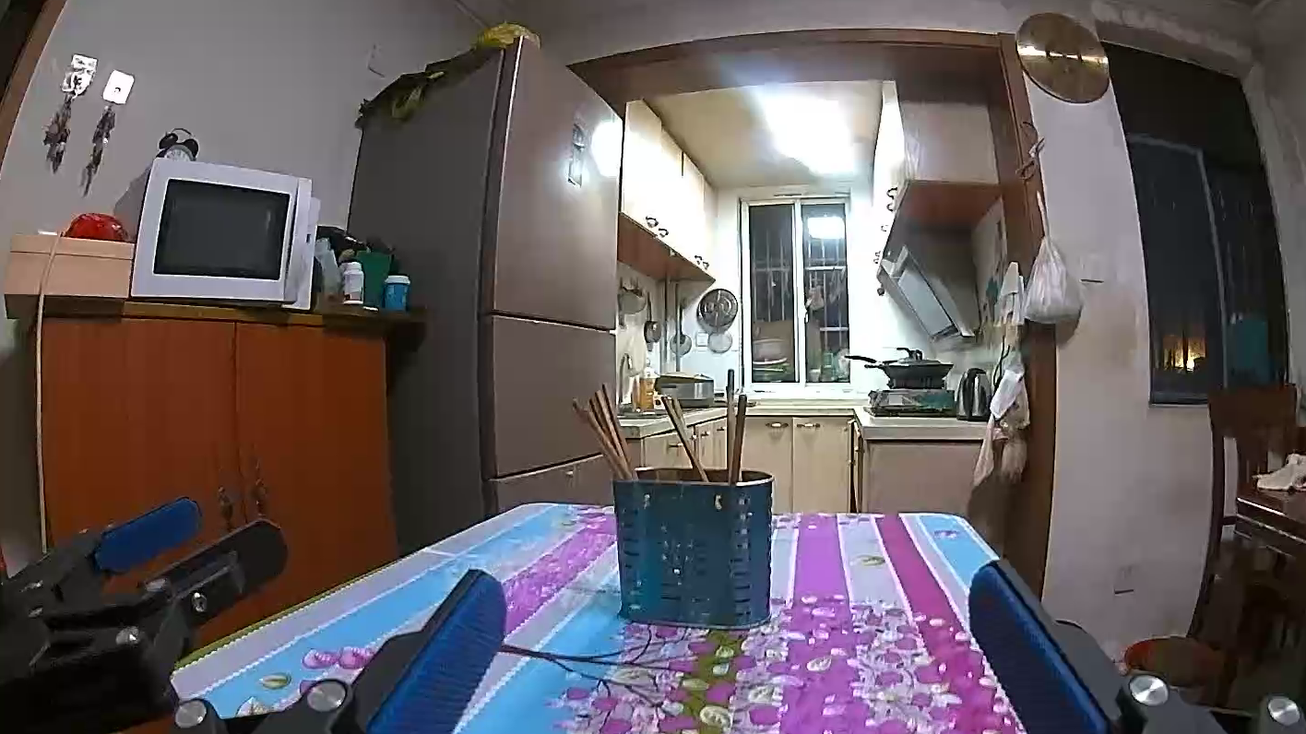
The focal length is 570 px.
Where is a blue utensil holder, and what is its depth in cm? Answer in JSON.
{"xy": [691, 541], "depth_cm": 49.8}
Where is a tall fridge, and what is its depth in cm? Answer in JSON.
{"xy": [486, 192], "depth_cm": 110.0}
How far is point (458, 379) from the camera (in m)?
1.136
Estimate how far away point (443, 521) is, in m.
1.167
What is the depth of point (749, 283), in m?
3.958
